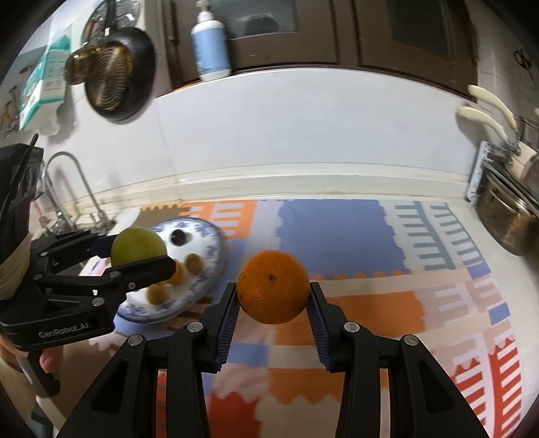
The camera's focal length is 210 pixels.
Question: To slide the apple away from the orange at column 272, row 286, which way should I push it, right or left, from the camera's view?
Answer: left

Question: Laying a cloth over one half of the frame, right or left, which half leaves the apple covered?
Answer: left

